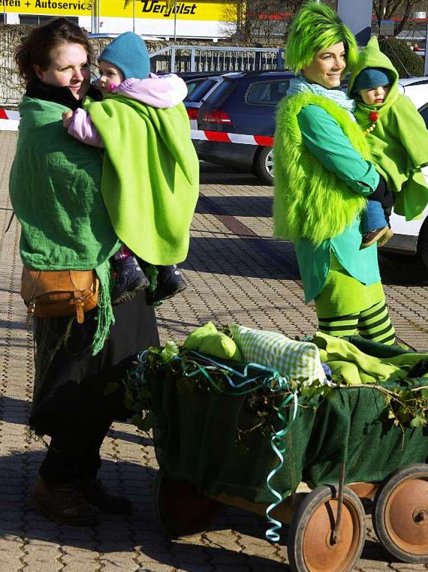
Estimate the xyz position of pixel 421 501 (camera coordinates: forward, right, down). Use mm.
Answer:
(6074, 789, 818)

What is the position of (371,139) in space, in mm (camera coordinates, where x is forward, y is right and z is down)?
(7868, 775, -722)

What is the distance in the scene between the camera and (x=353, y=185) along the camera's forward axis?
7.27 metres

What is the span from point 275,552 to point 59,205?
164 centimetres

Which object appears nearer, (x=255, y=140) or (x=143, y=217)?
(x=143, y=217)

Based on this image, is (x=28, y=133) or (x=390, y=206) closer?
(x=28, y=133)

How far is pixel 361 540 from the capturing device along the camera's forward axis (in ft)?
19.4

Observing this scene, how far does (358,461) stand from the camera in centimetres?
593

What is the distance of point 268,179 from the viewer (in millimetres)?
26578

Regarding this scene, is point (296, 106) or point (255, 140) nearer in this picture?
point (296, 106)

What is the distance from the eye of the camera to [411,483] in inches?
238

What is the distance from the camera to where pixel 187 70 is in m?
53.9

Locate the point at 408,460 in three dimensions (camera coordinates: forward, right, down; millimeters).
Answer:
(6115, 744, 666)

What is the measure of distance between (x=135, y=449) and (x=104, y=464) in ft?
1.20

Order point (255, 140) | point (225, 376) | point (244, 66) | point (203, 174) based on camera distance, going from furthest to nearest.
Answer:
1. point (244, 66)
2. point (203, 174)
3. point (255, 140)
4. point (225, 376)

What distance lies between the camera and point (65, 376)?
626 centimetres

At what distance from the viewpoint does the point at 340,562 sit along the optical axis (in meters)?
5.87

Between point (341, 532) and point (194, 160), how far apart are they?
1501 millimetres

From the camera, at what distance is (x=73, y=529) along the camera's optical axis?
260 inches

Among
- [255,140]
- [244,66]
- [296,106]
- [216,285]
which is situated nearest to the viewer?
[296,106]

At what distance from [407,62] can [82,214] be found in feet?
142

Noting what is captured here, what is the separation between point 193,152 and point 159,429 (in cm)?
107

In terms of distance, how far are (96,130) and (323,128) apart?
168 centimetres
